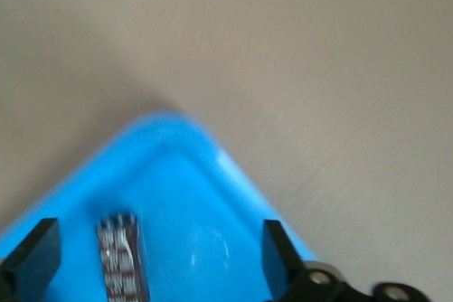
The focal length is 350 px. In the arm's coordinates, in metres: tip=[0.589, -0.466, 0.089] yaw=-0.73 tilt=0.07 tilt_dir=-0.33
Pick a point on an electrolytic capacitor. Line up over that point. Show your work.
Electrolytic capacitor: pixel (122, 267)
Spot straight below the gripper: (160, 187)
Offset right in the picture ≈ -0.026 m
Offset up in the picture ≈ -0.046 m
Picture right, in the arm's axes = (cos(yaw), sin(yaw)) = (cos(-0.73), sin(-0.73)) = (0.745, -0.667)
Picture up, in the arm's axes = (-sin(yaw), cos(yaw)) = (0.667, 0.745)
Move = offset right × picture right + offset up × picture up = -0.026 × (0.745, -0.667) + (-0.046) × (0.667, 0.745) = (-0.050, -0.017) m
Target = tip + move = (0.589, -0.466) + (-0.050, -0.017) = (0.539, -0.483) m
Length of the move = √((-0.050)² + (-0.017)²) = 0.053 m
Lined up before the move (within 0.02 m)? 0.053 ≥ 0.02, so no
